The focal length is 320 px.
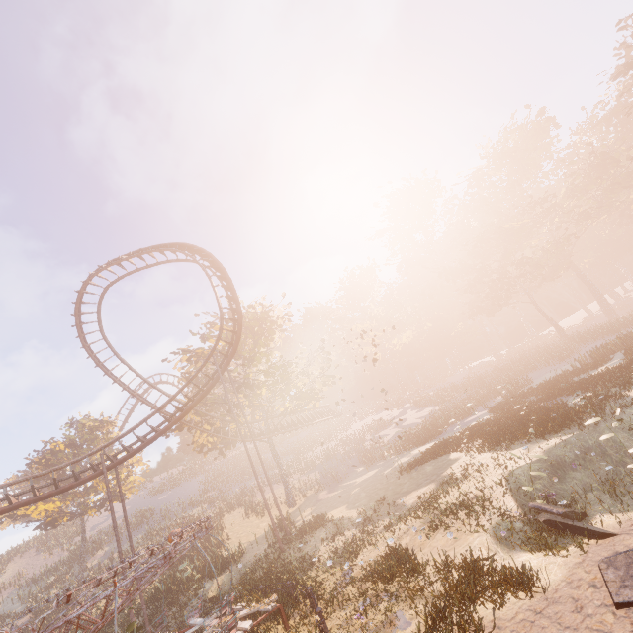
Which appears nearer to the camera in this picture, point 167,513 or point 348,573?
point 348,573

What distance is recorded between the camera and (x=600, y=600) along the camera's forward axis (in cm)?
588

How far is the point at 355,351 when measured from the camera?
6406 centimetres

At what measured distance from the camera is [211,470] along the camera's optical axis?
63406 millimetres

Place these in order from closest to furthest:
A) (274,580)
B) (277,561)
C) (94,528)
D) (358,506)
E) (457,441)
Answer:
1. (274,580)
2. (277,561)
3. (358,506)
4. (457,441)
5. (94,528)

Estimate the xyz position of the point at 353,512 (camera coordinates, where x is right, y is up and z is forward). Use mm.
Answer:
(2119, -11214, 18078)

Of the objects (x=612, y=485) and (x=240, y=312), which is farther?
(x=240, y=312)

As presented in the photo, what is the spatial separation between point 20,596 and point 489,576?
47095 mm

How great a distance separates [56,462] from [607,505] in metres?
44.4

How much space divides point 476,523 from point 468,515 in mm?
456

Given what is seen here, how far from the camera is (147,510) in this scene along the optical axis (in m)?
48.4

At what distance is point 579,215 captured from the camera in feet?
153

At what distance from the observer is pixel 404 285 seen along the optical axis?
63.3 metres

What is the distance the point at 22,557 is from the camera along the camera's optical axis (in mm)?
46938

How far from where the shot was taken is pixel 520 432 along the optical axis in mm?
15117

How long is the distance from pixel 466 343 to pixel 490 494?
56.0 meters

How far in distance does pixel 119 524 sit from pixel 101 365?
3602cm

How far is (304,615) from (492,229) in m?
53.7

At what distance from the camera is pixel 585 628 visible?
5531 millimetres

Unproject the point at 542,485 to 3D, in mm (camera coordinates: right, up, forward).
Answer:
(7492, -5590, 10492)

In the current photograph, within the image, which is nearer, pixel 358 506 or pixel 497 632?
pixel 497 632

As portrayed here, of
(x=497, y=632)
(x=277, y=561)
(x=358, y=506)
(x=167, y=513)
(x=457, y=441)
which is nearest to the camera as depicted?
(x=497, y=632)

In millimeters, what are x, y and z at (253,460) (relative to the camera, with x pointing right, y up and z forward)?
(-11292, -25875, 56906)
